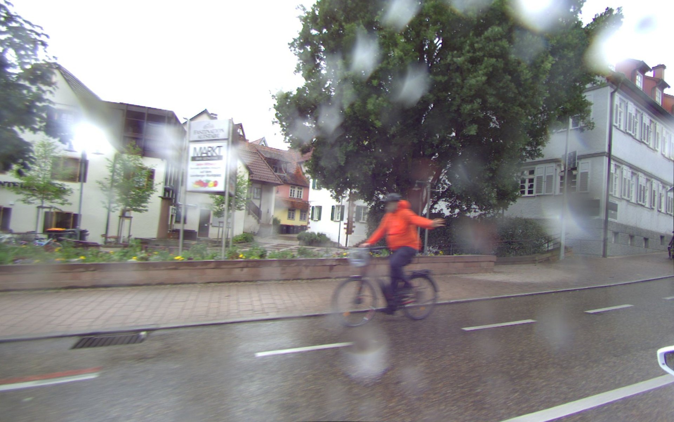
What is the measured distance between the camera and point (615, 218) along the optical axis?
15711mm

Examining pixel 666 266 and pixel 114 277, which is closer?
pixel 114 277

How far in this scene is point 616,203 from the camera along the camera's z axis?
15.7m

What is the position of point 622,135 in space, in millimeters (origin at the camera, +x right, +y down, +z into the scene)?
(13019, -3433, 15895)

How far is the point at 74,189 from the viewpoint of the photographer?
70.5ft

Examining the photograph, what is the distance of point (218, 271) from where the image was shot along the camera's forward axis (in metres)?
7.69

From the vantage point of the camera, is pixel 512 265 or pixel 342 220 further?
pixel 342 220

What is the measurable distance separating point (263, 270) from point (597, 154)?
15.1 meters

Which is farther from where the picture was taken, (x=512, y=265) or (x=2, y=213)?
(x=2, y=213)

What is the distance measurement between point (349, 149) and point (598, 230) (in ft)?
36.9

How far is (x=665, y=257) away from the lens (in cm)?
1395

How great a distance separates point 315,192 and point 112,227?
17.2m

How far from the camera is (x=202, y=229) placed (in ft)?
95.9

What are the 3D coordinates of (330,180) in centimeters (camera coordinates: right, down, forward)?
(-40, -144, 1587)

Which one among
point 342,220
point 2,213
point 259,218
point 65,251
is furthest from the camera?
point 259,218

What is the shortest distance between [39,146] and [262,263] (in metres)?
21.7

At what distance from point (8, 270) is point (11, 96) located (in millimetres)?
4750

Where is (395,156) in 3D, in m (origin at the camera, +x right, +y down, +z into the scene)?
(2.27, -2.26, 14.19)

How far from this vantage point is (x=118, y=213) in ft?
64.3

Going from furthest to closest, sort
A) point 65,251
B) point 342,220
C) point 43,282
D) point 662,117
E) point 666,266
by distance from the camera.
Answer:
point 342,220, point 662,117, point 666,266, point 65,251, point 43,282

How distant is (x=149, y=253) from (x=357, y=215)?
21.5 meters

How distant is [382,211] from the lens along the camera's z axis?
14.2 metres

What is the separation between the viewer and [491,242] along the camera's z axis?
44.2ft
